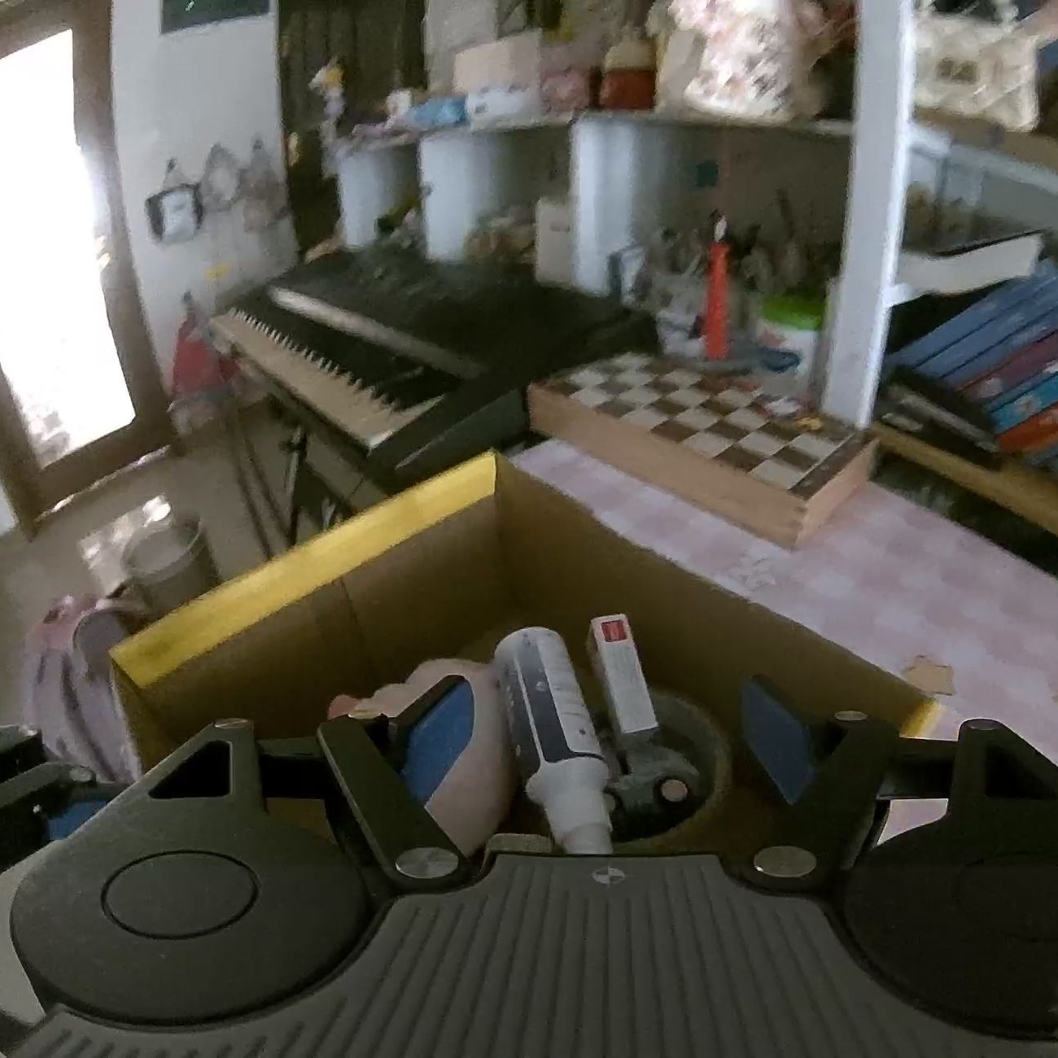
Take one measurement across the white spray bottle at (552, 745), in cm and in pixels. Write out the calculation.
Real span ≈ 3.2 cm
Opposite edges: (515, 759), (595, 730)
Span in the image = √((595 − 515)² + (759 − 730)²) = 85 px
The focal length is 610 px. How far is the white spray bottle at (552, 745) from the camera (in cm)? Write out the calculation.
Depth = focal length × real span / span in the image = 610 × 3.2 / 85 = 23.0 cm
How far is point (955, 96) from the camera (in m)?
0.302
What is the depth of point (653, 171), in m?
0.731
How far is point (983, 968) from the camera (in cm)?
3.6
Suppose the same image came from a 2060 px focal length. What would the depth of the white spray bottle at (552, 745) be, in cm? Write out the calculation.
Depth = focal length × real span / span in the image = 2060 × 3.2 / 85 = 77.6 cm
